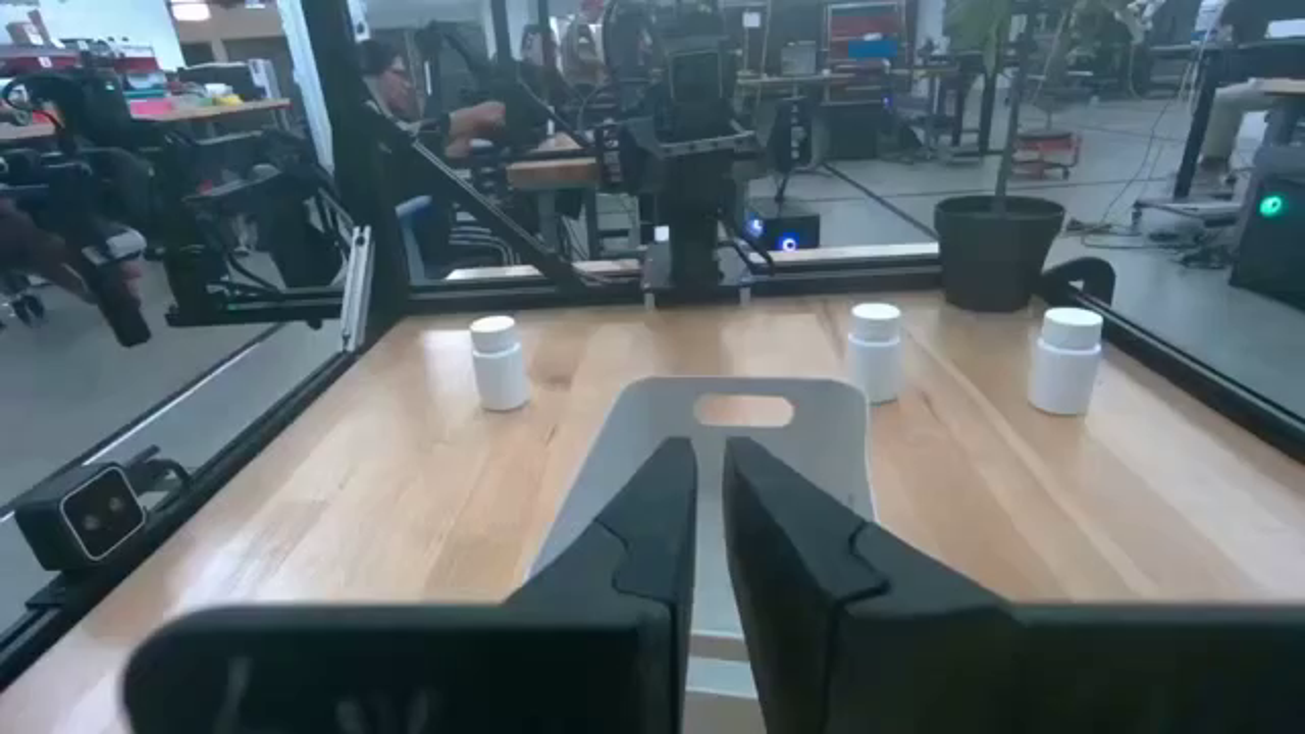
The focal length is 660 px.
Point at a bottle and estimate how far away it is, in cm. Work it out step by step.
Pixel: (496, 343)
Edges: (489, 316), (507, 408)
Size in pixels = sqrt((507 - 489)^2 + (408 - 316)^2) = 94 px
True size ≈ 7.6 cm
Distance = focal length * true size / size in pixels = 660 * 7.6 / 94 = 53.4 cm
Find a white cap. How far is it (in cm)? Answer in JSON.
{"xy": [1071, 325], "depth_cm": 46.2}
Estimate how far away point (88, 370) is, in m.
2.71
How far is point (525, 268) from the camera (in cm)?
83.1
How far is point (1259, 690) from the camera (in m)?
0.04
